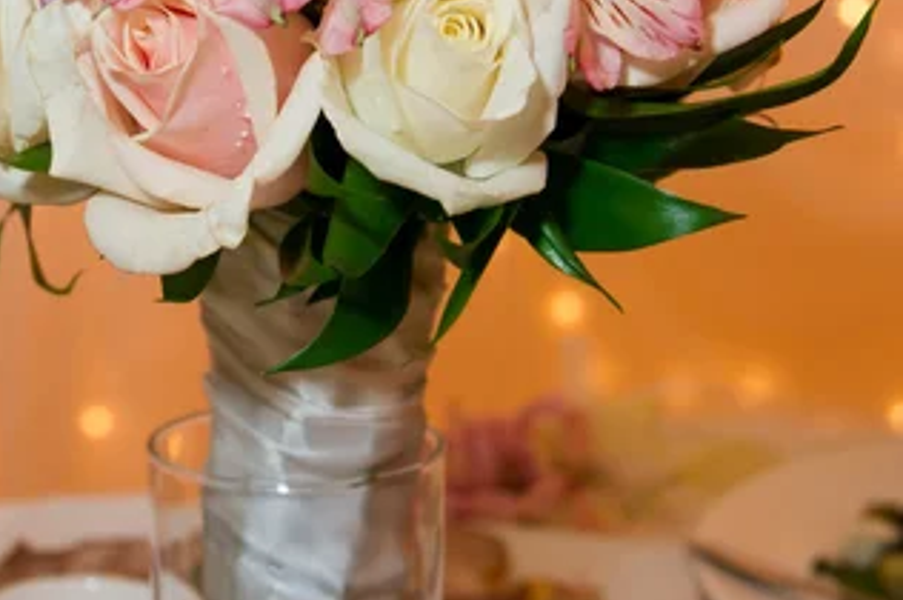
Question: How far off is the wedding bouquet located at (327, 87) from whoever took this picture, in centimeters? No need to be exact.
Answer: Roughly 62 cm.

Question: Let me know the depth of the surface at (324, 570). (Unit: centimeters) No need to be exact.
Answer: That's 69 cm.

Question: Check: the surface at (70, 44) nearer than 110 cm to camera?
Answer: Yes

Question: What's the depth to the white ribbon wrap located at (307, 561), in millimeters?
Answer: The camera is 693 mm from the white ribbon wrap located at (307, 561).

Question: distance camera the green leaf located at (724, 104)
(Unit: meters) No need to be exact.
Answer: It's roughly 0.66 m from the lens.

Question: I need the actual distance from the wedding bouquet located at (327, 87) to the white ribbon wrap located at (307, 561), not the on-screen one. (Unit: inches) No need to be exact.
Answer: About 6 in.

